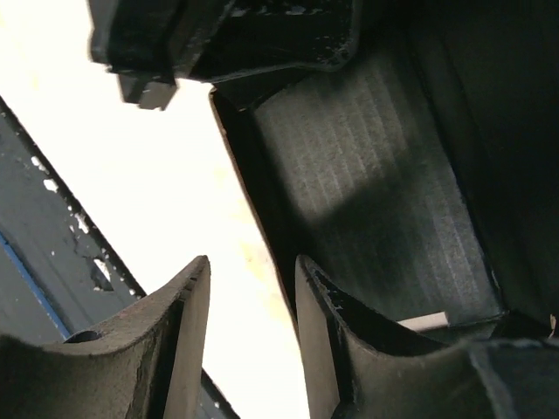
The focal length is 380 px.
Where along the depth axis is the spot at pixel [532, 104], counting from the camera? 5.5 in.
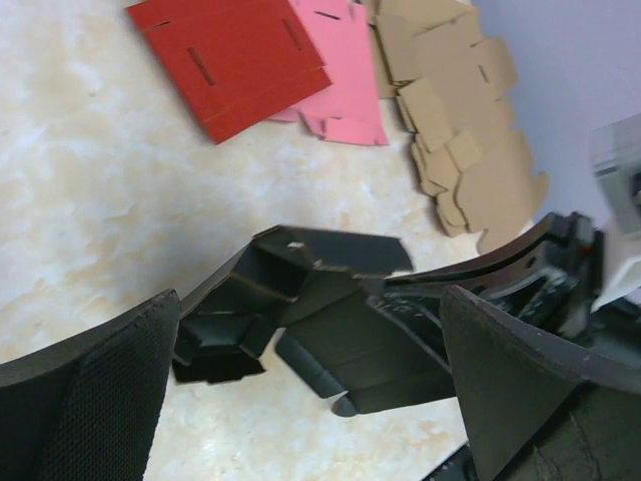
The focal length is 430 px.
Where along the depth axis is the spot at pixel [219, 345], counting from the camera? 12.9 in.
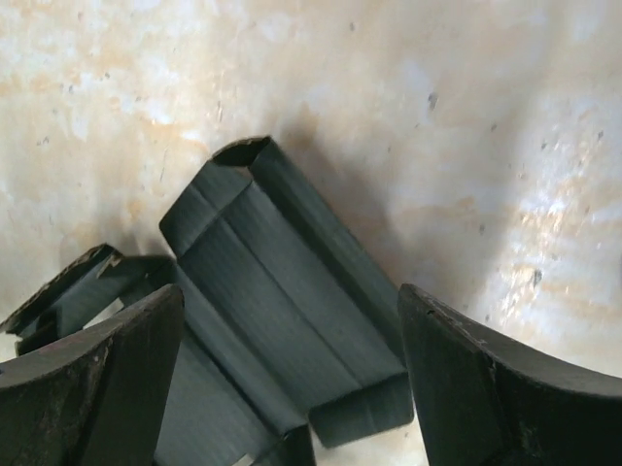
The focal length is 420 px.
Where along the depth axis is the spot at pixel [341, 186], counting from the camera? 7.6 in.
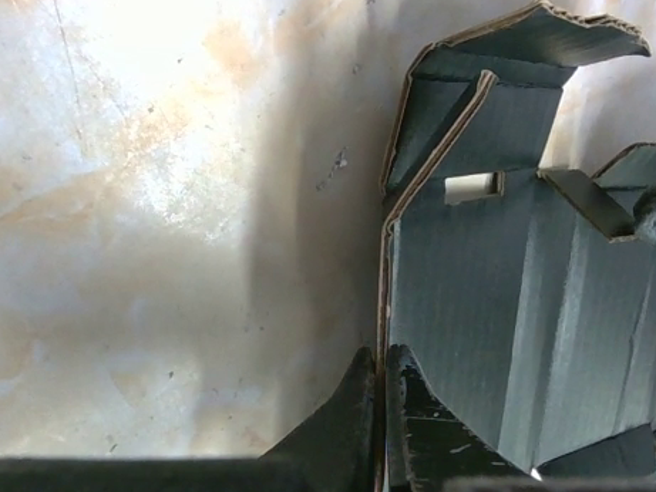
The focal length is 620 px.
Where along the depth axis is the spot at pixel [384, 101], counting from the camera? 5.6 in.
